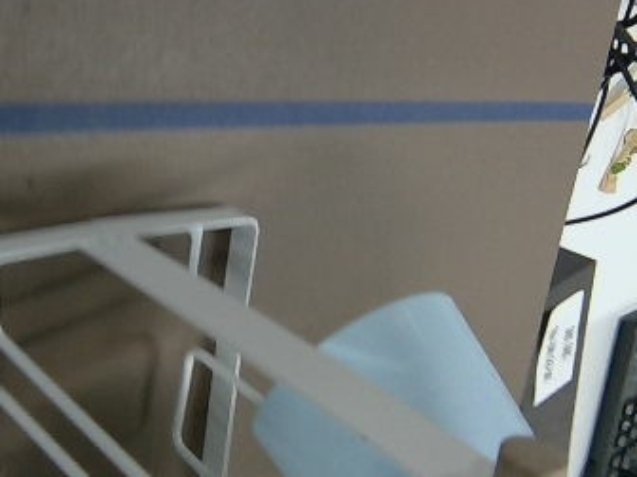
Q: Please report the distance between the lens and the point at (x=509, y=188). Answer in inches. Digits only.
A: 18.6
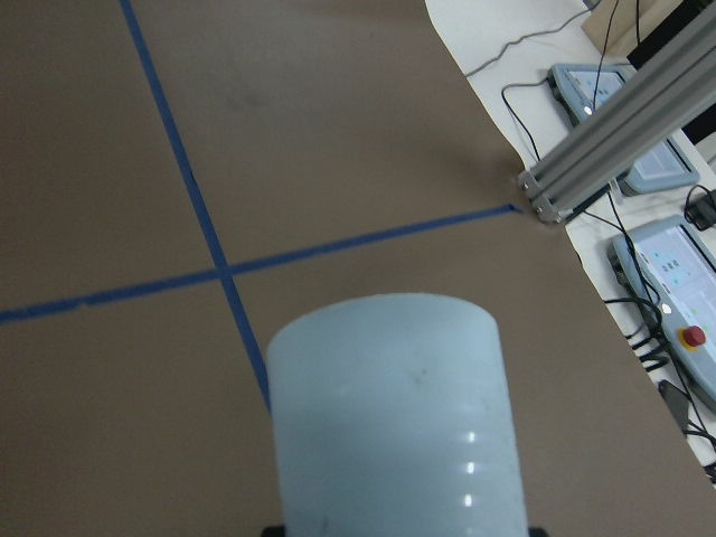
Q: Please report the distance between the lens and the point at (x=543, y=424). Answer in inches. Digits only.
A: 18.5
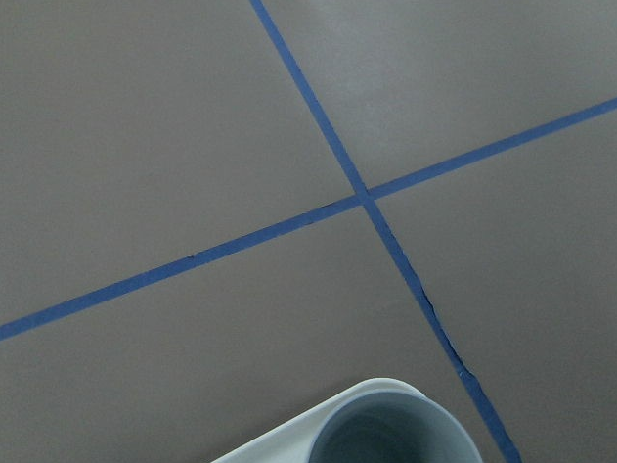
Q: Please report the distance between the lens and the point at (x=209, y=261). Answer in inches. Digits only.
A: 12.4
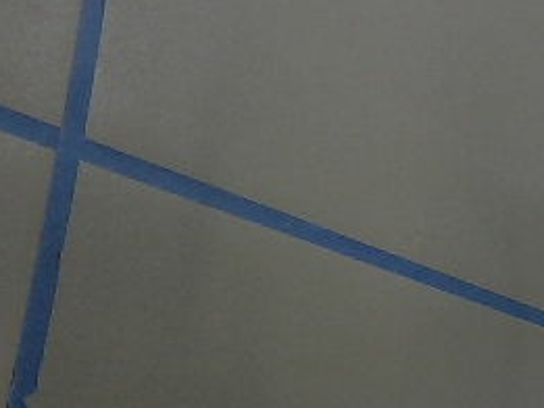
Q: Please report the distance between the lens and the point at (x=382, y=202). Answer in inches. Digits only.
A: 19.6
